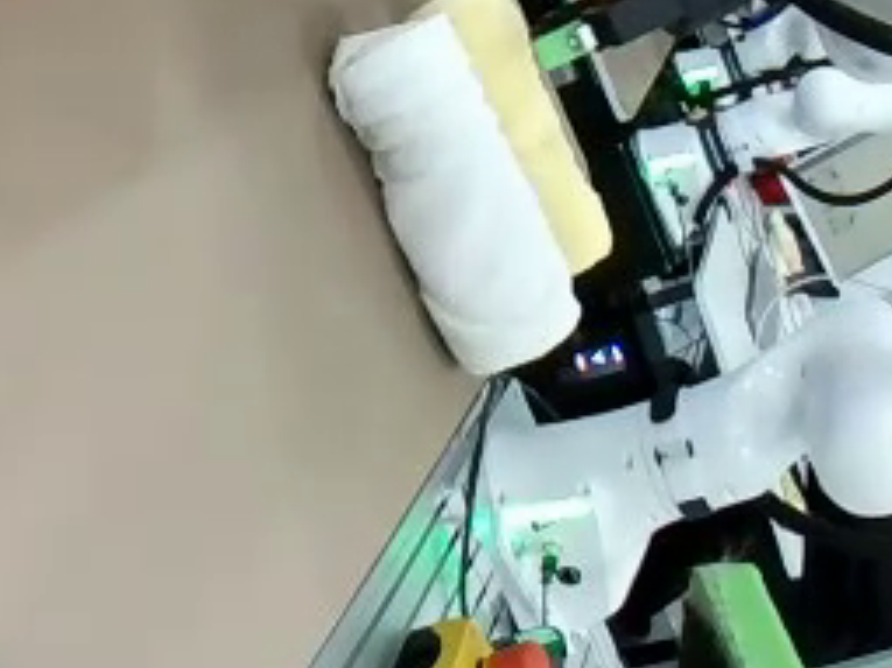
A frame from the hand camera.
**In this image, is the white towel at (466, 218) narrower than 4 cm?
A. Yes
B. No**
B

